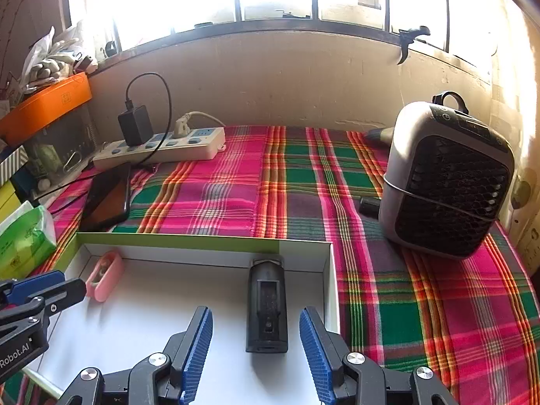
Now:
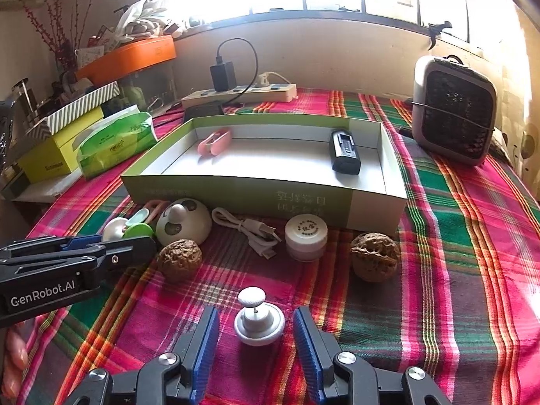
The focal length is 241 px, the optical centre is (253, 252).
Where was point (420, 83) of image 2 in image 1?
[402, 152]
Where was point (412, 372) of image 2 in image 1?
on the gripper
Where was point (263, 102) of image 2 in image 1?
[180, 162]
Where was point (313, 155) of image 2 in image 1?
[223, 307]
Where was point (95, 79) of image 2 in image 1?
[7, 138]
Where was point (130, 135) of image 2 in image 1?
[24, 248]
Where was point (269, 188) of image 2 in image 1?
out of view
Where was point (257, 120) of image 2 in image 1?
[148, 241]
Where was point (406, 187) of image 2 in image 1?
hidden
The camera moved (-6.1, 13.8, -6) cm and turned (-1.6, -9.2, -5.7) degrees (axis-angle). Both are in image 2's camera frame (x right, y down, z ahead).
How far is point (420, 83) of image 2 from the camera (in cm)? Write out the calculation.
In image 1: (402, 152)
Lens distortion: too large to triangulate
Depth ≈ 18.2 cm
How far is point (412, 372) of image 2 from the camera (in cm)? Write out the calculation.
In image 1: it moves with the camera, so can't triangulate
Depth ≈ 6.2 cm
